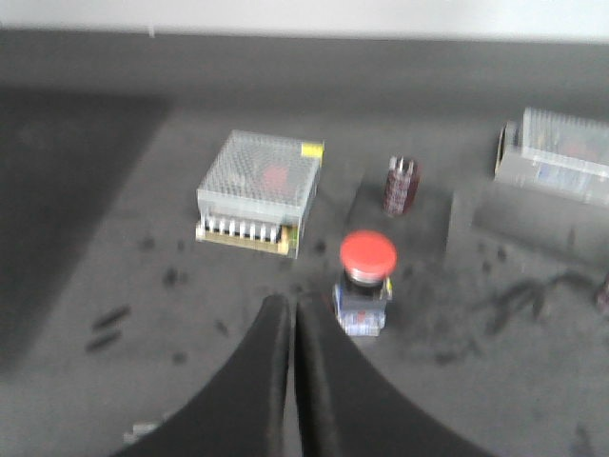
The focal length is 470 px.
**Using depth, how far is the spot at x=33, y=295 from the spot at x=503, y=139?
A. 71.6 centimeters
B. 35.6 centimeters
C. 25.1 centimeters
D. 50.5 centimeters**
D

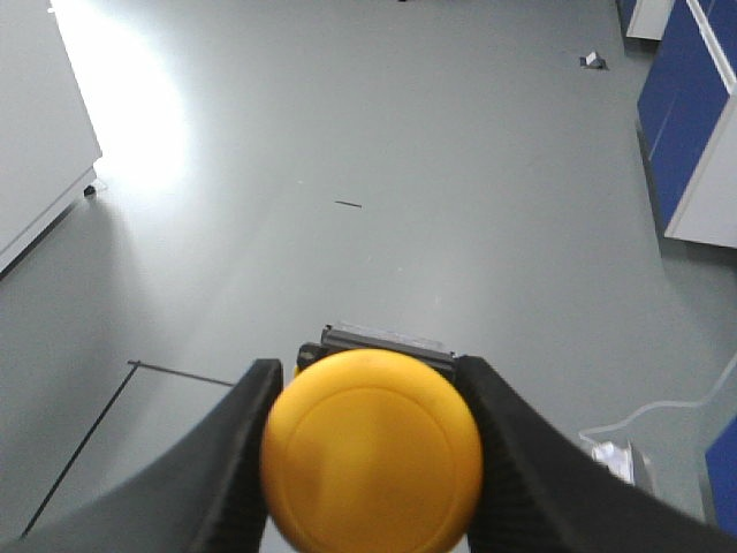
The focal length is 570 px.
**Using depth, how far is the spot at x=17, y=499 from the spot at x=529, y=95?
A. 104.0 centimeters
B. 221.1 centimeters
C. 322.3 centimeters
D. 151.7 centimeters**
B

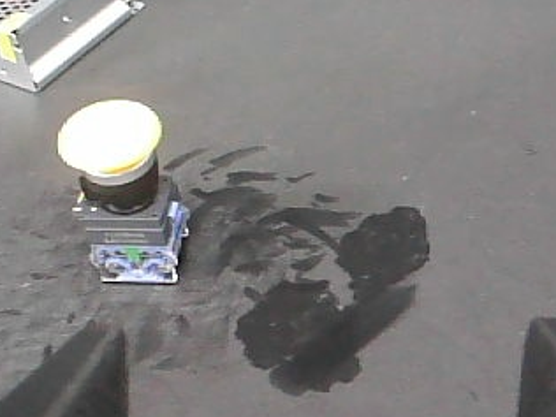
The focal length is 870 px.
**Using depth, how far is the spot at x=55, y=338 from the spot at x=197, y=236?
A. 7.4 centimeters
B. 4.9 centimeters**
A

